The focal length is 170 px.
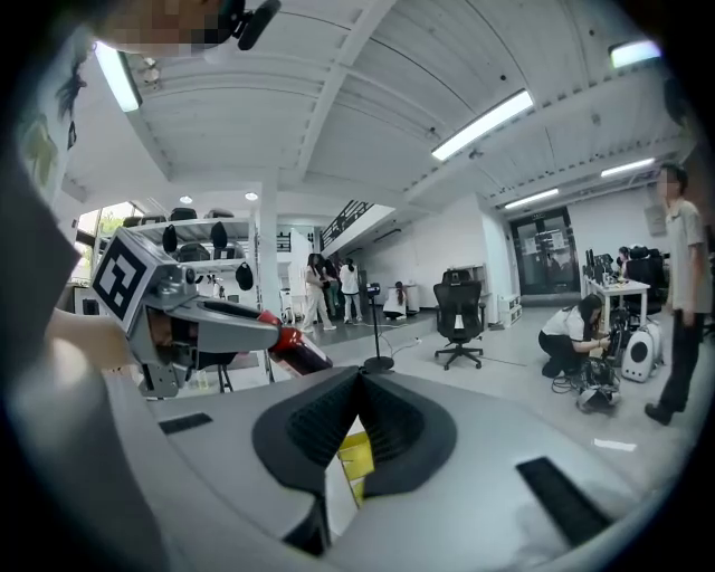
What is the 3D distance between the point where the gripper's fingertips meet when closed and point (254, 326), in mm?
100

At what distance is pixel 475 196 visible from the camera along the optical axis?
118.42 inches

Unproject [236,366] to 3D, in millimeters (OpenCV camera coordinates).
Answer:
(-1628, 1136, 1813)

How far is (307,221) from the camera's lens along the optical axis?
7.129 meters

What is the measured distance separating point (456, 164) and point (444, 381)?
3.000 metres

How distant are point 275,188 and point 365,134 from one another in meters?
1.409

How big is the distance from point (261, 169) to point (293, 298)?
3.546m

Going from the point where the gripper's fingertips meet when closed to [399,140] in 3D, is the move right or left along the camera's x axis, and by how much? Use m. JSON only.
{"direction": "right", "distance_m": 0.540}

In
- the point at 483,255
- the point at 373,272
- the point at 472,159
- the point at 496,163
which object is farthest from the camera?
the point at 373,272

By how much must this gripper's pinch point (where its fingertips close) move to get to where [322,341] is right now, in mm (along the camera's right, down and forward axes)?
(-591, 928, 2548)

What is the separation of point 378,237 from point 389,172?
3198mm

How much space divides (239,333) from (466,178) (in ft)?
12.553

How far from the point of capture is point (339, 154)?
6.639 feet

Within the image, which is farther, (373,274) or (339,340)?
(373,274)

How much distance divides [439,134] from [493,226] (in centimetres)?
280.1

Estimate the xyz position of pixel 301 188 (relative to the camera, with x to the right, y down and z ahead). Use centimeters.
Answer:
(-87.2, -141.9, 229.1)

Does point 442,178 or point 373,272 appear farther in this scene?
point 373,272

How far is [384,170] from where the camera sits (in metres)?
2.445

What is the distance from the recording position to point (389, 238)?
5.639m

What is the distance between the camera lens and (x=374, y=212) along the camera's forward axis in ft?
13.241

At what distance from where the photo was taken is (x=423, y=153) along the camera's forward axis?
6.696 ft

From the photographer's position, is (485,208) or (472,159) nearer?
(472,159)

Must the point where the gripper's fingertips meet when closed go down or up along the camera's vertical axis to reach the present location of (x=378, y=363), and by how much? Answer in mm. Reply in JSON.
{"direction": "down", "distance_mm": 1093}

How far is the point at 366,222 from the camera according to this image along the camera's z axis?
4366mm

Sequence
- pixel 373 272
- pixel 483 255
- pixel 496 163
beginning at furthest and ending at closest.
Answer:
pixel 373 272 > pixel 483 255 > pixel 496 163

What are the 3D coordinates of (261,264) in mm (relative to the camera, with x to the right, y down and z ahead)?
(-1200, -218, 1920)

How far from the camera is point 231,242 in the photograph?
1.575 meters
